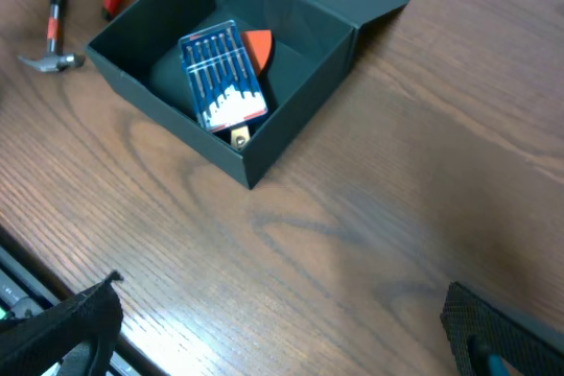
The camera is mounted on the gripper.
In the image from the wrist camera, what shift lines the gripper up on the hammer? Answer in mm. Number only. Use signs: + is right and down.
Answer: -264, -40
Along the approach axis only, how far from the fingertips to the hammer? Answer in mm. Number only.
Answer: 345
